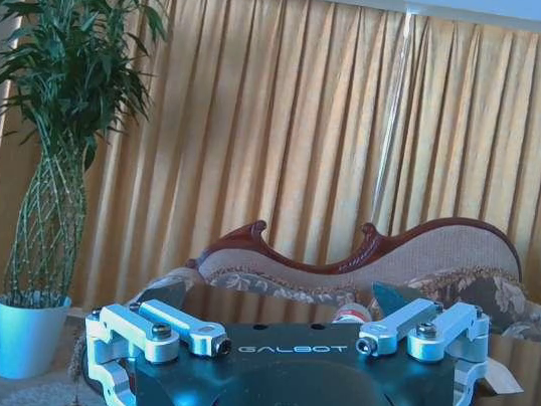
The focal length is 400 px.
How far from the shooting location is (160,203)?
2615 millimetres

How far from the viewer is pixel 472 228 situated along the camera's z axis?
204.8cm

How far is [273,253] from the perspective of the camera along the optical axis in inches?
81.03

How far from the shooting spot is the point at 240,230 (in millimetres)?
2065

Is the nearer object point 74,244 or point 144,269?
point 74,244

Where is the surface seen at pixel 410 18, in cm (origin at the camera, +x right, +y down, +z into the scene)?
(92.1, -121.5, 259.9)

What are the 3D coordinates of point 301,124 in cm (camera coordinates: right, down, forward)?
(19.9, -51.7, 259.3)

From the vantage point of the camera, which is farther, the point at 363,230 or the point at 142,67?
the point at 142,67

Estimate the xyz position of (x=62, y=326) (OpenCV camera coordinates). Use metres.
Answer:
(-1.054, 0.625, 1.978)

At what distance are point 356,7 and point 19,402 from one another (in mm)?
2847

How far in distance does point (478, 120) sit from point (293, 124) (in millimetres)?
1225

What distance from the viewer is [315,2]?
2.59 m

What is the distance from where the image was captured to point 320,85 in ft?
8.50

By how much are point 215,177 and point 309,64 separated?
37.90 inches

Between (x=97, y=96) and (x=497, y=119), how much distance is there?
245.5 centimetres

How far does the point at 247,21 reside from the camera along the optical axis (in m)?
2.59

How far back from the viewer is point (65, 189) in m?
1.88

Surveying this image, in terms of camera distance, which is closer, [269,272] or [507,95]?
[269,272]

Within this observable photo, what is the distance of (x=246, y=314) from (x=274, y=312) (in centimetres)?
6.4

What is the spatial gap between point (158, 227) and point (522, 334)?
6.754ft

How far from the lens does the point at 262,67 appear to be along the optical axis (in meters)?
2.60
